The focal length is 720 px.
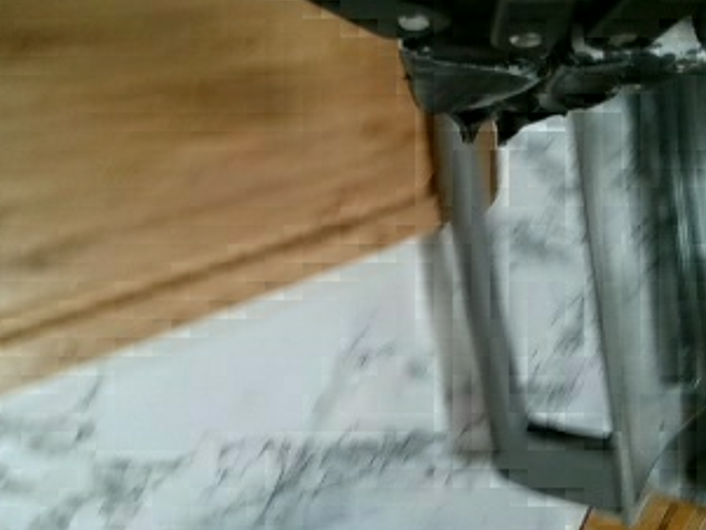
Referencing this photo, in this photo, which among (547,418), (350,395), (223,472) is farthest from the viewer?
(547,418)

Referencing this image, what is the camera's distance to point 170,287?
249 mm

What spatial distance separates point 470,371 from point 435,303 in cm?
4.1

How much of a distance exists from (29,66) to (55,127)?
0.064ft

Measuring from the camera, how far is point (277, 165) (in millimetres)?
272

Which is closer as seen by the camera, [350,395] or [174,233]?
[174,233]

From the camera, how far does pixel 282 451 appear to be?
29.4 cm

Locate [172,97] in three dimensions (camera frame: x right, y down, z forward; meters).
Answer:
(-0.062, -0.058, 0.249)

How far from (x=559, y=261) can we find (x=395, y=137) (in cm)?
14.1

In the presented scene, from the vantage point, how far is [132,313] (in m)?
0.24

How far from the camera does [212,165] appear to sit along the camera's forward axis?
10.12 inches

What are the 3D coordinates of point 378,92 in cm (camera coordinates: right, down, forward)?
(1.1, -7.2, 30.0)

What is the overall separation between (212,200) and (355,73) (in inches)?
3.27

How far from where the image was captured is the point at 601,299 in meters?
0.29

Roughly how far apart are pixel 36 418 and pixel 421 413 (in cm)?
16.8

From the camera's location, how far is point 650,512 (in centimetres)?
38.1

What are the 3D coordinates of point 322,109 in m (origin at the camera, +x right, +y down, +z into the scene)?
(-0.012, -0.061, 0.284)

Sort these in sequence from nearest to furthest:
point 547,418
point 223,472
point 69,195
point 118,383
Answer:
point 69,195
point 118,383
point 223,472
point 547,418

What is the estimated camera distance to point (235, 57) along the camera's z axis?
0.863ft

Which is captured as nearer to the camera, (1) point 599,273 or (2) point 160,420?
(2) point 160,420

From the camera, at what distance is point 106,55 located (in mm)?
237

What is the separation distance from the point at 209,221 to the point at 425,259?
119mm

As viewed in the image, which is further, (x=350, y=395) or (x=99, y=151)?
(x=350, y=395)
